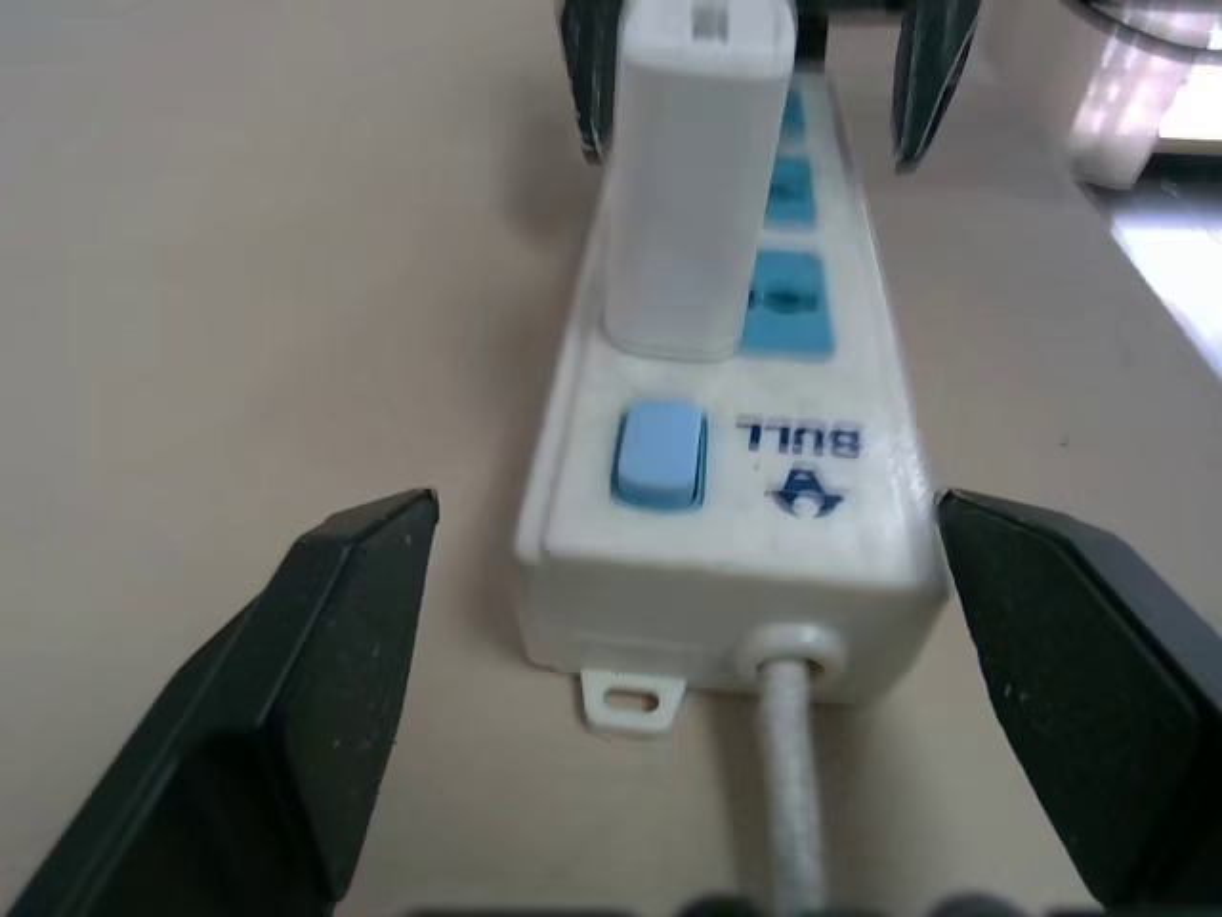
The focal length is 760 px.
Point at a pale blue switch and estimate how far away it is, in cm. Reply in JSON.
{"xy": [659, 453], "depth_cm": 10.3}
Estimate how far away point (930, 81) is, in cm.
15.0
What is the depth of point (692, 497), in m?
0.101
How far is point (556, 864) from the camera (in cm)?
10.1
